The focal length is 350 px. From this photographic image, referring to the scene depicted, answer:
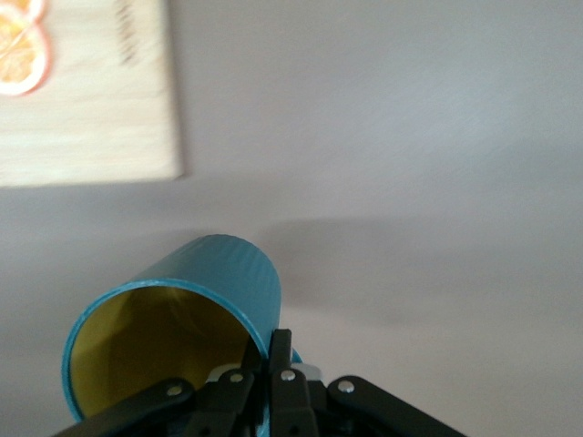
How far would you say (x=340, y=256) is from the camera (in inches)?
11.42

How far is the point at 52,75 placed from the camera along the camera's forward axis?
0.821ft

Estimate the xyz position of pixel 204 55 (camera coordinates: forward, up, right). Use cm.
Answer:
(26.6, 12.4, -6.8)

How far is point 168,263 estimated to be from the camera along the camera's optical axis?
0.490ft

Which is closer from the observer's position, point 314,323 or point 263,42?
point 263,42

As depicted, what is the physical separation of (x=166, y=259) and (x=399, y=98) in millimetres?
208

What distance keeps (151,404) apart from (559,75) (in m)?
0.334

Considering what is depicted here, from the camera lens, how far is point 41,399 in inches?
12.36

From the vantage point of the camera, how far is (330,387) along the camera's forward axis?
111 millimetres

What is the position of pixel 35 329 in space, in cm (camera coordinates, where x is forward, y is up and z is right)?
(30.4, -9.5, -22.5)

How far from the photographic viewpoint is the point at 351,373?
308mm

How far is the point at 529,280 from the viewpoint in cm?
29.1

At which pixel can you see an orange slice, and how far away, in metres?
(16, 55), 0.247 metres

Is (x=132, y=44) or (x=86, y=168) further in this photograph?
(x=86, y=168)

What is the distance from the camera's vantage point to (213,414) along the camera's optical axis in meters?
0.091

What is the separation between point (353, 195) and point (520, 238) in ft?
0.465

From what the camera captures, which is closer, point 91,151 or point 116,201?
point 91,151

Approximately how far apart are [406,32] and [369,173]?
108 mm
